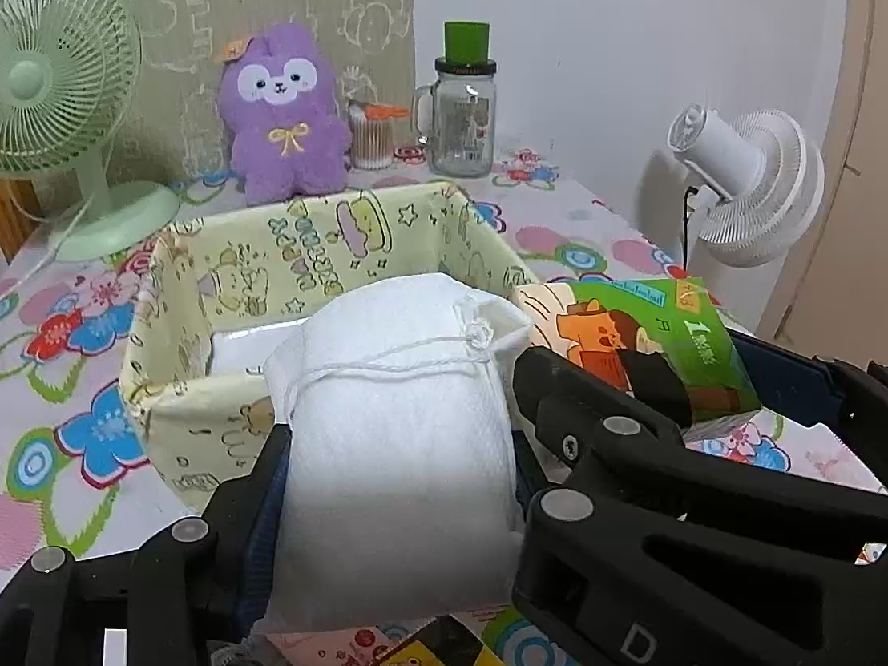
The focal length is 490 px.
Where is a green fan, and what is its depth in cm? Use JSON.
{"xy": [38, 55], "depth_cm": 29.4}
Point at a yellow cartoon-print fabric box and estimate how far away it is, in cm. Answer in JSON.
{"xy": [261, 265], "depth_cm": 31.4}
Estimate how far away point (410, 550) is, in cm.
8.7
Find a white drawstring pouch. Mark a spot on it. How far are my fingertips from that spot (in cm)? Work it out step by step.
Where the fingertips would meet: at (393, 439), depth ≈ 13.1 cm
White drawstring pouch: at (399, 511), depth ≈ 9.1 cm
Ahead = object depth − fingertip depth = 9.1 − 13.1 = -4.0 cm
Right of the fingertips ≈ 0.1 cm
Down from the fingertips ≈ 0.4 cm
Total distance = √(ahead² + right² + down²) = √((-4.0)² + 0.1² + 0.4²) = 4.0 cm
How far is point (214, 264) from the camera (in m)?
0.306
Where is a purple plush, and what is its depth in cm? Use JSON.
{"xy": [292, 139], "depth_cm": 50.2}
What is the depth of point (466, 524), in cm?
8.8
